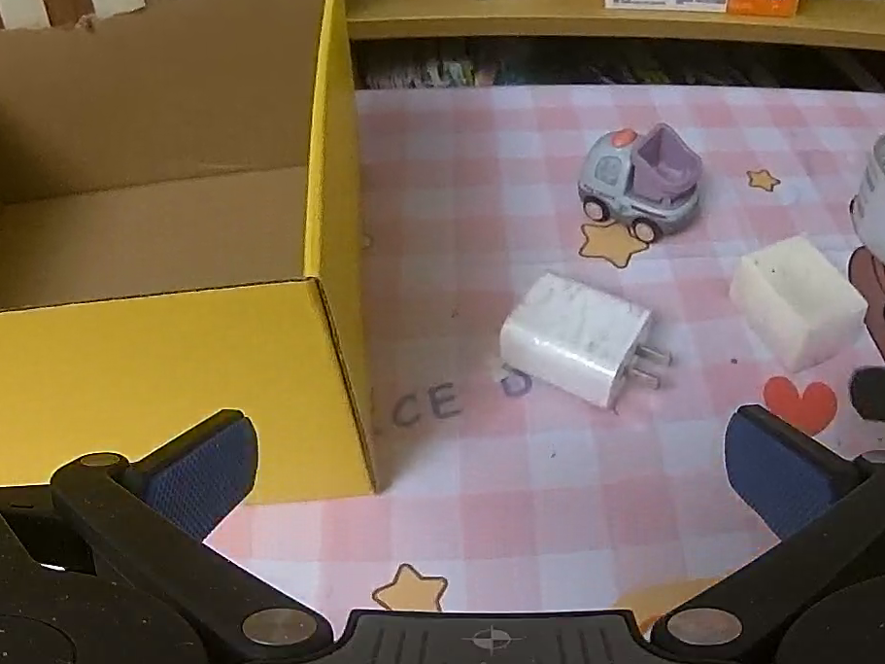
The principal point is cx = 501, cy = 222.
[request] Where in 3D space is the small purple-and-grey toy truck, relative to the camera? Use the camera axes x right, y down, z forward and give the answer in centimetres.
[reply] (7.0, -2.9, 35.2)
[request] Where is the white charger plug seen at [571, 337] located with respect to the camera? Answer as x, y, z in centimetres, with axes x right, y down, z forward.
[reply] (3.0, 3.9, 28.4)
